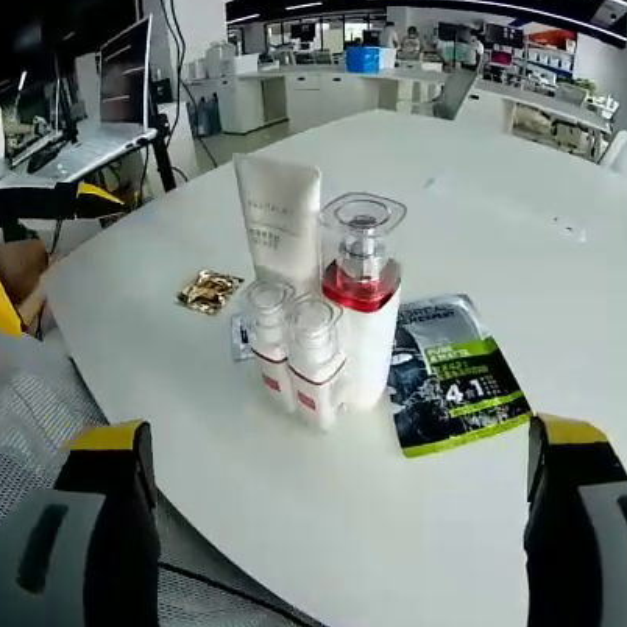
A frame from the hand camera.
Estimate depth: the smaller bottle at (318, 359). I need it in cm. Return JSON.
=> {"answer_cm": 17.1}
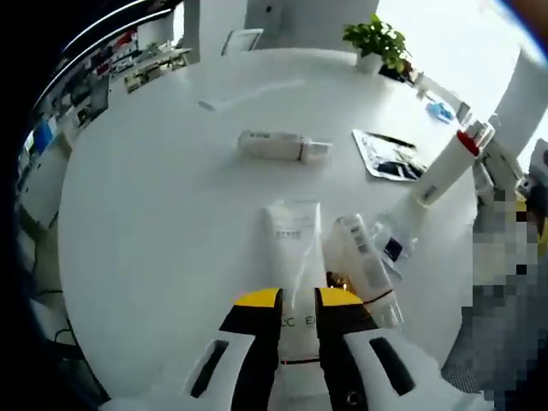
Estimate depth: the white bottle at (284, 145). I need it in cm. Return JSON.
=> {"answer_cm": 21.4}
